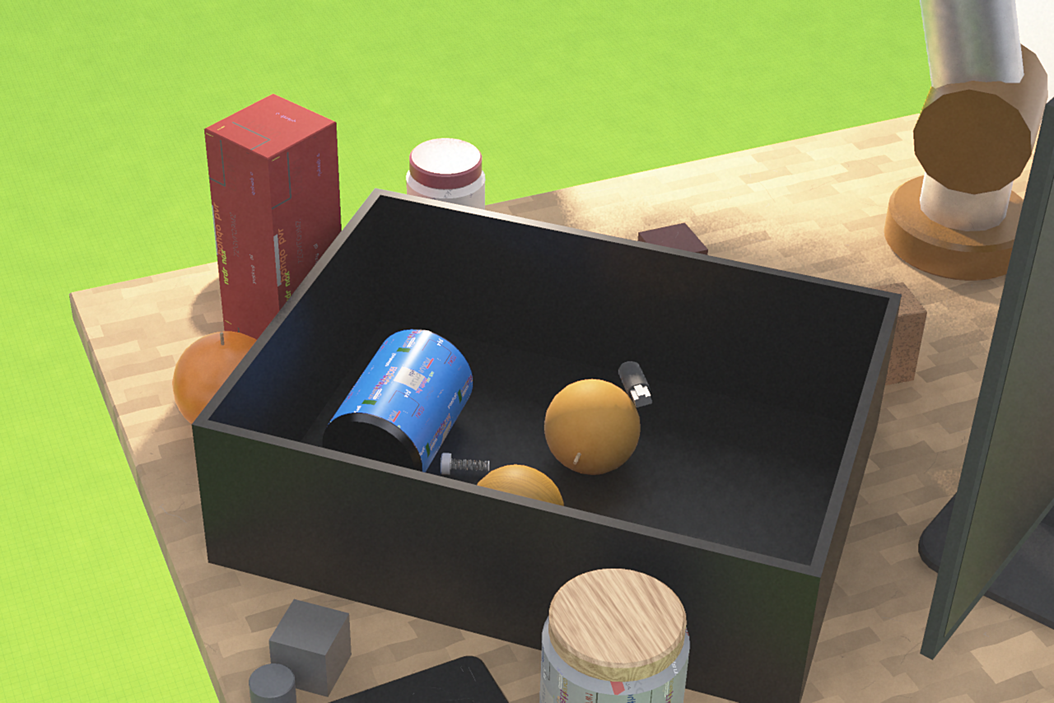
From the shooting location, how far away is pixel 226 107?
3327mm

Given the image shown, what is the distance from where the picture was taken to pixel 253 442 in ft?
3.580

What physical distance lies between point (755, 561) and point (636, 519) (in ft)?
0.676

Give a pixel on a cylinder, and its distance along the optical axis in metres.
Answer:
(272, 684), 1.058 metres

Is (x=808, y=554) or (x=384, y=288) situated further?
(x=384, y=288)

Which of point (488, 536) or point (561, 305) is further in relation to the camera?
point (561, 305)

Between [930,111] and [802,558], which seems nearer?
[802,558]

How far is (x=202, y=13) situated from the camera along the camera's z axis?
11.935 ft

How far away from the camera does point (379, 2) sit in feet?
12.138

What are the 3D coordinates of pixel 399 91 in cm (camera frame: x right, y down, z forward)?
(-24.6, -50.3, 339.1)

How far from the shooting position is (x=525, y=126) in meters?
3.296

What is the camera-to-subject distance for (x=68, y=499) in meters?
2.440

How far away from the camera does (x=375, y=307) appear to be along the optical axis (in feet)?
4.480

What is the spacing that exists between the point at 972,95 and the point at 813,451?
0.321 metres

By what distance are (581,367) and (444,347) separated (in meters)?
0.142

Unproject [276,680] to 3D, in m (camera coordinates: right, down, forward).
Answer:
(-0.152, 0.199, 1.061)

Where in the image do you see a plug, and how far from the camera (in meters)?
(635, 384), 1.230 meters

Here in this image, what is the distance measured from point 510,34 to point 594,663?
2758 millimetres

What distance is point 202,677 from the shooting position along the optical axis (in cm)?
218.3
